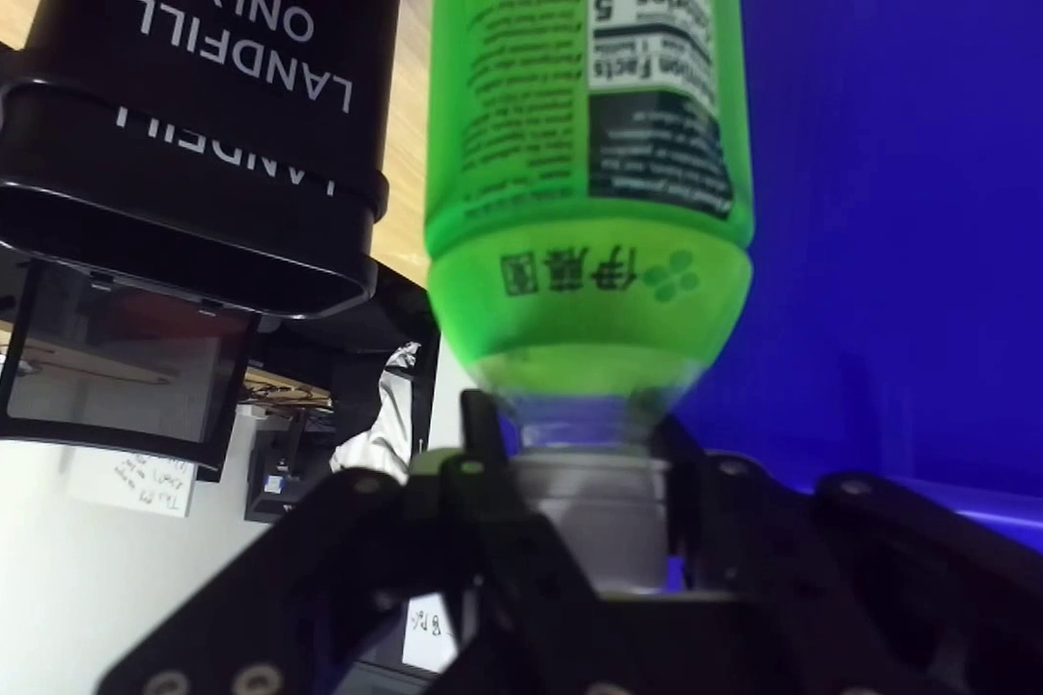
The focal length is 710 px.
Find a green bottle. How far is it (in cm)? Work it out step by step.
Location: (589, 218)
Edge pixels: (426, 223), (753, 223)
Size in the image = 753 - 426 = 327 px
True size ≈ 6.7 cm
Distance = focal length × true size / size in the image = 710 × 6.7 / 327 = 14.5 cm
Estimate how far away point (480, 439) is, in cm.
13.9
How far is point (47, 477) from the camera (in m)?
2.830
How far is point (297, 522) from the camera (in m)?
0.109
